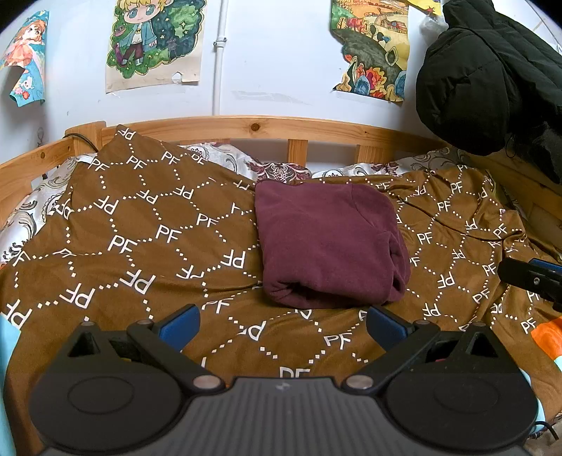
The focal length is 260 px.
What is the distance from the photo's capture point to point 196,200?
42.0 cm

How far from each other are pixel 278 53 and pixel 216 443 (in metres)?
0.732

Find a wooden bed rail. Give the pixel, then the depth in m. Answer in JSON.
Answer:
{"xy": [274, 128], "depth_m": 0.583}

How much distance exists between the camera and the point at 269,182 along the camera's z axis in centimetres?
47.5

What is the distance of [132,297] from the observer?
24.2 cm

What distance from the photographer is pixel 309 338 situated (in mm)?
269

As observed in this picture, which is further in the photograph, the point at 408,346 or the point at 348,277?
the point at 348,277

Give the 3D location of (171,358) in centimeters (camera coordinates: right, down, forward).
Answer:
(-3.5, 3.6, 6.9)

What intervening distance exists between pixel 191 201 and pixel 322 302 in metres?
0.267

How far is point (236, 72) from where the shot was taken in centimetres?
55.0

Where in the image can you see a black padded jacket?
(488,77)

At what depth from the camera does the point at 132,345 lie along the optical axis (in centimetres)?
7.9

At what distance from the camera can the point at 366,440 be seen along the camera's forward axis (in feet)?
0.127

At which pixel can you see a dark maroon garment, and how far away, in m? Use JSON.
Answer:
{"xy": [330, 241], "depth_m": 0.328}

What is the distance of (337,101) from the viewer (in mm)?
635

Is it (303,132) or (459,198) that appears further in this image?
(303,132)

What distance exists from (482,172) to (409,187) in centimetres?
21.1

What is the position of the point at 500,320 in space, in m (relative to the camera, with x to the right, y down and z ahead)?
(0.327, 0.116, 0.278)

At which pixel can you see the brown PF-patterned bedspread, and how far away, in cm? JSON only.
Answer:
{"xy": [140, 238], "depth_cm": 30.9}

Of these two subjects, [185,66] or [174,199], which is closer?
[174,199]

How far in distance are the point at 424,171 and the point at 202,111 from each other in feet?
1.882
